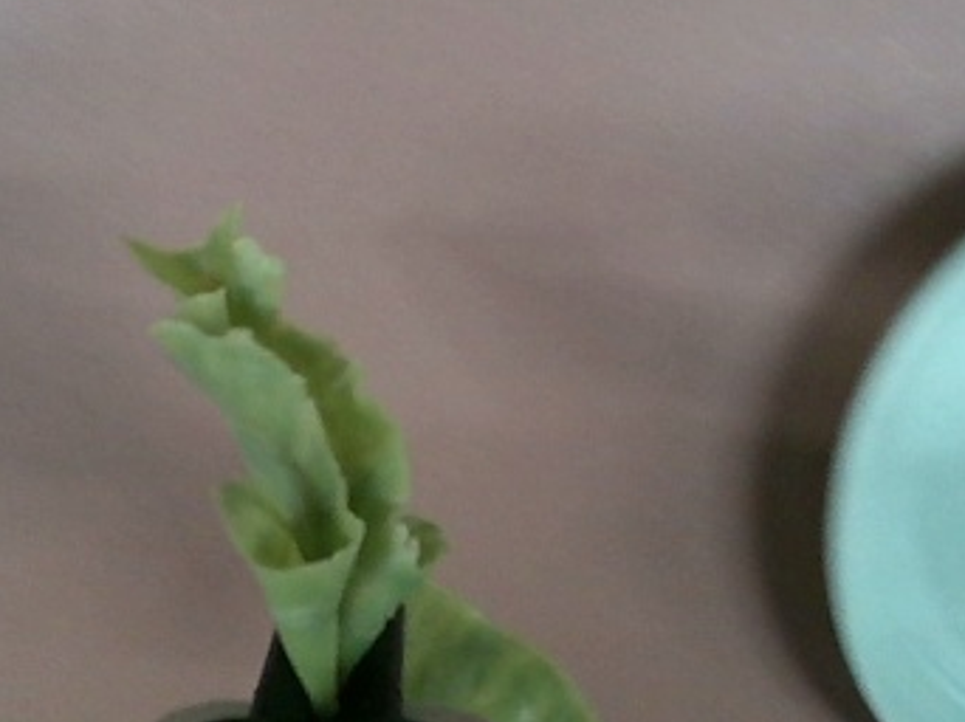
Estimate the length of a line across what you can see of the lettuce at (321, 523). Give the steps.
Real size ≈ 2.5 cm
Edges: (252, 571), (408, 464)
Apparent size = √((408 - 252)² + (571 - 464)²) = 189 px
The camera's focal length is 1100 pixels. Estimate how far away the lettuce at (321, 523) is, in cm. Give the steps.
Distance from the camera = focal length × real size / apparent size = 1100 × 2.5 / 189 = 14.6 cm
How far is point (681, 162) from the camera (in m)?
0.273
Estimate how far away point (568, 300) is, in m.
0.280
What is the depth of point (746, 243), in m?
0.277
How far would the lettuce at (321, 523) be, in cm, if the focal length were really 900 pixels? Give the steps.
Distance from the camera = focal length × real size / apparent size = 900 × 2.5 / 189 = 11.9 cm
